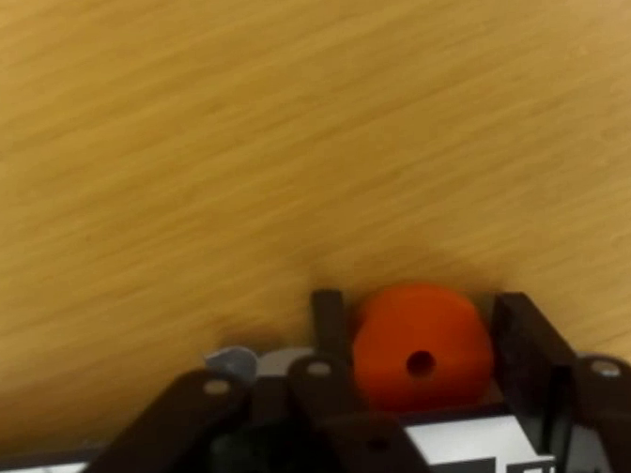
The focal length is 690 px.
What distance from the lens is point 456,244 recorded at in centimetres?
16.9

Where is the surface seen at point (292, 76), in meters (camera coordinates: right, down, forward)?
(-0.005, -0.036, 0.156)

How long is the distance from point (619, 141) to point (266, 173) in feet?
0.278

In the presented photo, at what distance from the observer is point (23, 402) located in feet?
0.552

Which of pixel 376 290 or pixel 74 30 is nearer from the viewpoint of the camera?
pixel 74 30

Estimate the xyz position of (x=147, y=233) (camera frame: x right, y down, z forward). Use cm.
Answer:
(-4.0, -0.1, 16.1)

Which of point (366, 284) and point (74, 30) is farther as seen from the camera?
point (366, 284)

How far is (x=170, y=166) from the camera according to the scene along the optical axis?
15.8cm

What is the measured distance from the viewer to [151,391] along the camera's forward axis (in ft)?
0.560

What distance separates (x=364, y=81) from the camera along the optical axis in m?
0.158

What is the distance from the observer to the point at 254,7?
0.152 metres

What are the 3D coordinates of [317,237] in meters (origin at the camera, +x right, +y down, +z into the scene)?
(0.000, 0.000, 0.165)

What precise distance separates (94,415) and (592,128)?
14.0cm

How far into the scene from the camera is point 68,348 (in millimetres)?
166

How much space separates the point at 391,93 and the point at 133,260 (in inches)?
2.83

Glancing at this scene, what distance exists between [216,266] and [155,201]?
2.1 cm

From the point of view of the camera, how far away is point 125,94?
153 millimetres

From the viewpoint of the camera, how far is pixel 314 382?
121 mm

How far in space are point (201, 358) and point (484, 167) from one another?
0.273ft
